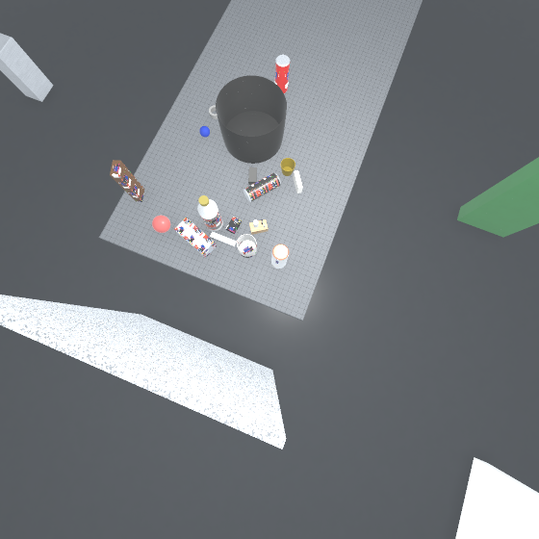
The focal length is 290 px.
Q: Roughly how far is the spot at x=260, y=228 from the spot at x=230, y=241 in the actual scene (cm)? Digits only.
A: 12
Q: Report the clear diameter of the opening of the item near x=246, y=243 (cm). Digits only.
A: 6
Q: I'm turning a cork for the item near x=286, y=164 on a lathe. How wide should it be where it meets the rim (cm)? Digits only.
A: 5
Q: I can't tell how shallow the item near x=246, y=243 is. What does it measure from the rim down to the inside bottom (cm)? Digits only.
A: 6
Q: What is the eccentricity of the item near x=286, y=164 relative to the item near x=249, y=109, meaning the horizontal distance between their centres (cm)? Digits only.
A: 20
